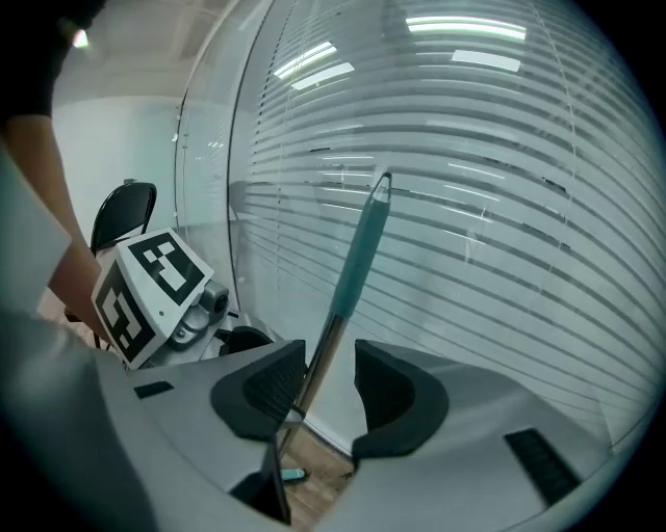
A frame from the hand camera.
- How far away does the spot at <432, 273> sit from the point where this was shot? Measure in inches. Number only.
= 5.7
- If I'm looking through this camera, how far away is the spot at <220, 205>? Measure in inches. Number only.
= 14.9
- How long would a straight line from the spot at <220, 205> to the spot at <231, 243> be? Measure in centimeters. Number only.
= 11.8
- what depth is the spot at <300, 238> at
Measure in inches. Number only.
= 10.3
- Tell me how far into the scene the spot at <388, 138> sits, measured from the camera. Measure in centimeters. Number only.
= 13.9
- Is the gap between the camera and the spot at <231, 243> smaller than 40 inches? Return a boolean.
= true
